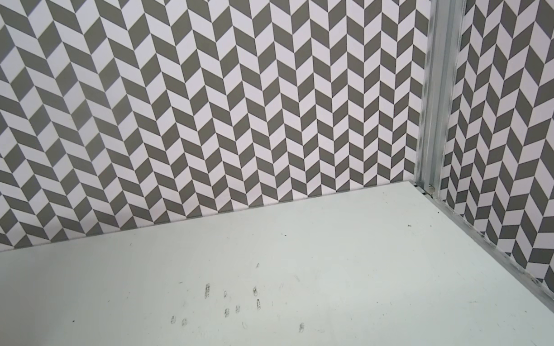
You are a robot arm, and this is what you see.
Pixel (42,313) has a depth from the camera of 12.3 inches.
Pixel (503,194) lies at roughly 14.4 inches from the camera.
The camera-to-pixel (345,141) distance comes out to 19.1 inches.
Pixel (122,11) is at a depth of 15.1 inches.
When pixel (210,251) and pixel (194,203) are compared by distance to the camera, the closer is pixel (210,251).
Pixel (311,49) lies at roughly 17.0 inches from the camera.
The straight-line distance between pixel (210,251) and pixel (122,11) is 11.2 inches.
